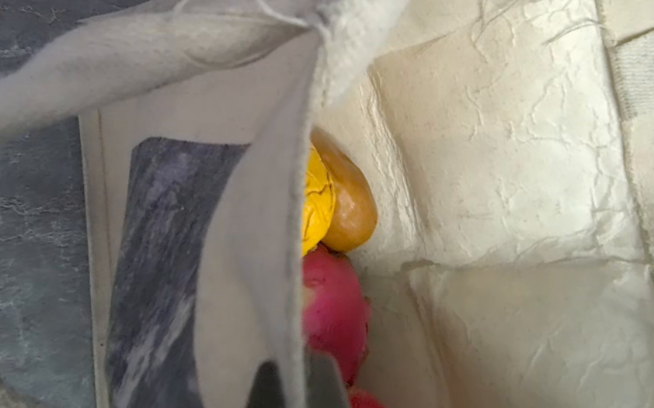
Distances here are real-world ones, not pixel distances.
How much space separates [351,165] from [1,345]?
22.2 cm

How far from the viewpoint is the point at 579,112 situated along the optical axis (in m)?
0.278

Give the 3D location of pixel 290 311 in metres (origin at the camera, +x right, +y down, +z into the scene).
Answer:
(-0.006, 0.015, 0.088)

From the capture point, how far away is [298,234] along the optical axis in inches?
3.55

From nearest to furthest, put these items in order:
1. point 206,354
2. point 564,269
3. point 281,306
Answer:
point 281,306
point 206,354
point 564,269

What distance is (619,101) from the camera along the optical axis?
0.892 ft

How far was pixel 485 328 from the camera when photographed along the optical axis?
12.99 inches

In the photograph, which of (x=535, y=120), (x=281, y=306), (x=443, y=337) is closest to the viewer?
(x=281, y=306)

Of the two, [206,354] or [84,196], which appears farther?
[84,196]

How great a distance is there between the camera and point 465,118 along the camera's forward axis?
30.7 centimetres

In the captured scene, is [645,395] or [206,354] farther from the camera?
[645,395]

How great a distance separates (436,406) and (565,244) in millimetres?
117

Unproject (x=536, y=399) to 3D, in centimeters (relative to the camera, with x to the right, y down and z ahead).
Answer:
(10.7, 9.2, 30.7)

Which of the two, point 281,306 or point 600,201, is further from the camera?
point 600,201

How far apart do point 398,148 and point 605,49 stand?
0.427 feet

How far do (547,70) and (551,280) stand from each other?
0.367ft

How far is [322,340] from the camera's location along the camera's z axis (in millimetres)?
300

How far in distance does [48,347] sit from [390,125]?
0.236 m

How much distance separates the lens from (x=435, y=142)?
1.068 ft

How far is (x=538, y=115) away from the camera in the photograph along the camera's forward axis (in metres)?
0.286

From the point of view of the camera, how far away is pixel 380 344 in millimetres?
362

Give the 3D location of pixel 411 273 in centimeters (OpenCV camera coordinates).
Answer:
(5.4, 3.9, 36.5)

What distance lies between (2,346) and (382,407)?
21.8 centimetres
